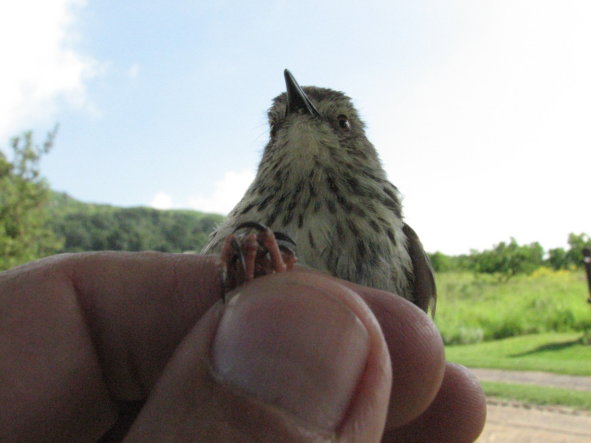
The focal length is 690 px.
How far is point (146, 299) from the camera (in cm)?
7.3
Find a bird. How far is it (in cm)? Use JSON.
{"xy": [331, 198], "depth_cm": 8.9}
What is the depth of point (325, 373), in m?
0.056
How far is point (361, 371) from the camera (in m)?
0.057
